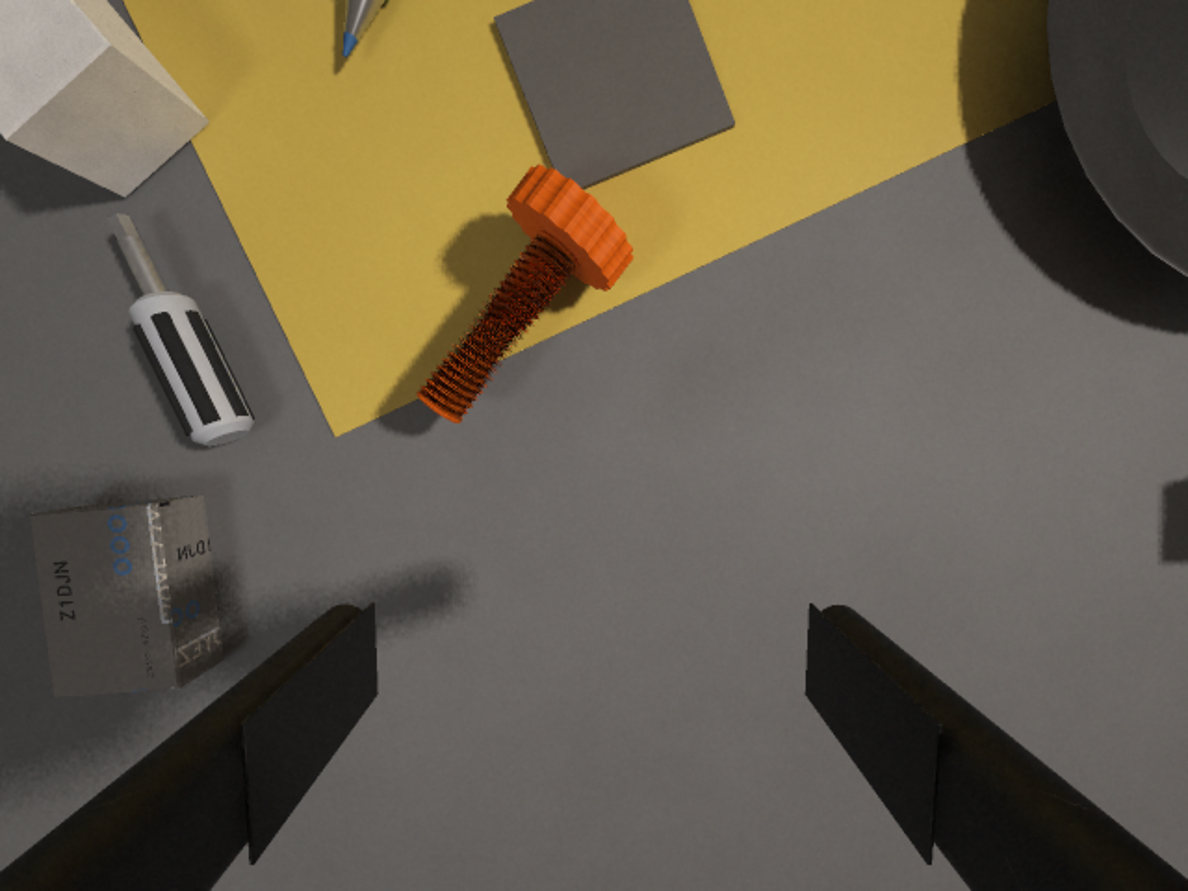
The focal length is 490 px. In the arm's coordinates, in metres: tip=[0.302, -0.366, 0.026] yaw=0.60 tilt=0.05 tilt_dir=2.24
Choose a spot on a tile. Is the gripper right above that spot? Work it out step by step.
Tile: at (613, 82)
Spot straight below the gripper: (593, 525)
Gap right in the image ≈ 0.008 m
Gap up in the image ≈ 0.181 m
Image right, in the arm's axes = (cos(yaw), sin(yaw)) = (cos(0.60), sin(0.60)) = (0.825, 0.565)
Image up, in the arm's axes = (-sin(yaw), cos(yaw)) = (-0.565, 0.825)
Move = gap right × image right + gap up × image up = 0.008 × (0.825, 0.565) + 0.181 × (-0.565, 0.825) = (-0.096, 0.154) m
Target = tip + move = (0.302, -0.366) + (-0.096, 0.154) = (0.206, -0.212) m
Distance to move = √((-0.096)² + 0.154²) = 0.181 m
Lined up (within 0.02 m)? 0.181 ≥ 0.02, so no
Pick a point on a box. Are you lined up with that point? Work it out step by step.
Box: at (88, 93)
Spot straight below the gripper: (593, 525)
Gap right in the image ≈ -0.171 m
Gap up in the image ≈ 0.155 m
Image right, in the arm's axes = (cos(yaw), sin(yaw)) = (cos(0.60), sin(0.60)) = (0.825, 0.565)
Image up, in the arm's axes = (-sin(yaw), cos(yaw)) = (-0.565, 0.825)
Move = gap right × image right + gap up × image up = -0.171 × (0.825, 0.565) + 0.155 × (-0.565, 0.825) = (-0.229, 0.031) m
Target = tip + move = (0.302, -0.366) + (-0.229, 0.031) = (0.073, -0.335) m
Distance to move = √((-0.229)² + 0.031²) = 0.231 m
Lined up (within 0.02 m)? 0.231 ≥ 0.02, so no
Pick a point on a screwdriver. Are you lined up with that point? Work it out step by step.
Screwdriver: at (182, 349)
Spot straight below the gripper: (593, 525)
Gap right in the image ≈ -0.156 m
Gap up in the image ≈ 0.071 m
Image right, in the arm's axes = (cos(yaw), sin(yaw)) = (cos(0.60), sin(0.60)) = (0.825, 0.565)
Image up, in the arm's axes = (-sin(yaw), cos(yaw)) = (-0.565, 0.825)
Move = gap right × image right + gap up × image up = -0.156 × (0.825, 0.565) + 0.071 × (-0.565, 0.825) = (-0.169, -0.030) m
Target = tip + move = (0.302, -0.366) + (-0.169, -0.030) = (0.133, -0.396) m
Distance to move = √((-0.169)² + (-0.030)²) = 0.172 m
Lined up (within 0.02 m)? 0.172 ≥ 0.02, so no
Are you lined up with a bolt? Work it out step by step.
Bolt: at (533, 281)
Spot straight below the gripper: (593, 525)
Gap right in the image ≈ -0.021 m
Gap up in the image ≈ 0.093 m
Image right, in the arm's axes = (cos(yaw), sin(yaw)) = (cos(0.60), sin(0.60)) = (0.825, 0.565)
Image up, in the arm's axes = (-sin(yaw), cos(yaw)) = (-0.565, 0.825)
Move = gap right × image right + gap up × image up = -0.021 × (0.825, 0.565) + 0.093 × (-0.565, 0.825) = (-0.070, 0.065) m
Target = tip + move = (0.302, -0.366) + (-0.070, 0.065) = (0.232, -0.301) m
Distance to move = √((-0.070)² + 0.065²) = 0.096 m
Lined up (within 0.02 m)? 0.096 ≥ 0.02, so no
